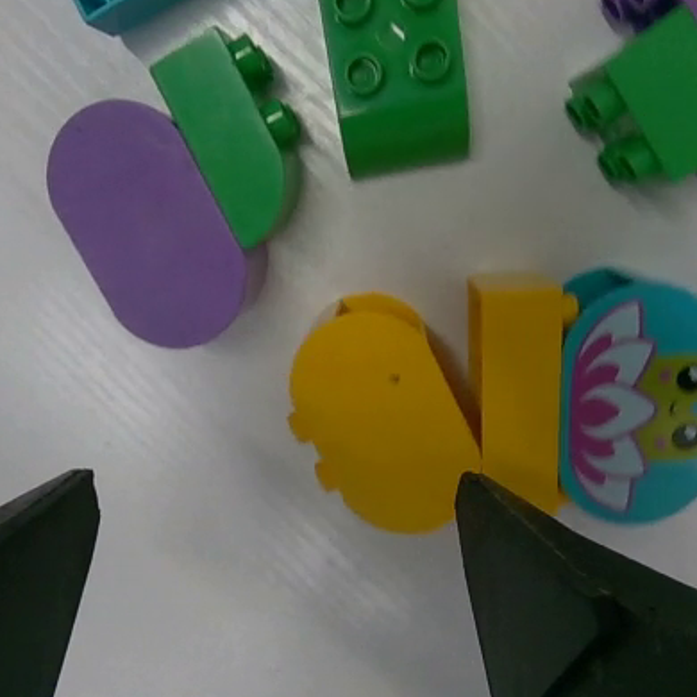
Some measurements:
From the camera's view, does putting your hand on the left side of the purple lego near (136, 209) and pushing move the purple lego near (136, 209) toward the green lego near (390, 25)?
yes

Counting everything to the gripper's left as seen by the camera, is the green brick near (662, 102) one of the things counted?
no

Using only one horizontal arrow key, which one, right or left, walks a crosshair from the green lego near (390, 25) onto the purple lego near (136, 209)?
left

